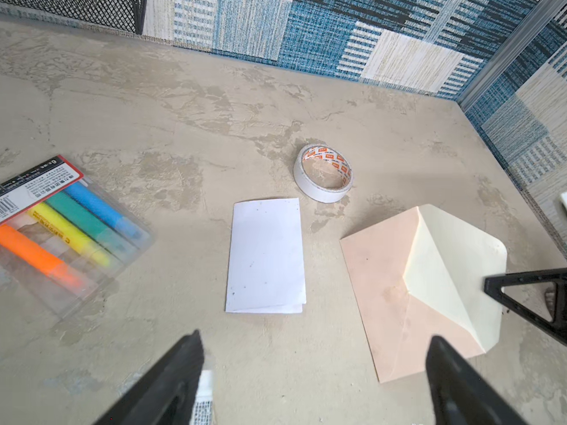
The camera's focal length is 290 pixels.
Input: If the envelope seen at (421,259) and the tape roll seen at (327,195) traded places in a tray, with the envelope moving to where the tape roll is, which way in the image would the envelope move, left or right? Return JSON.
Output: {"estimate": "left"}
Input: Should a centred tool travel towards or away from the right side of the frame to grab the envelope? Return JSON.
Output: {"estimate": "towards"}
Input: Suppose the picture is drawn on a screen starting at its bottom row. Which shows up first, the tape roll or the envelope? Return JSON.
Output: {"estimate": "the envelope"}
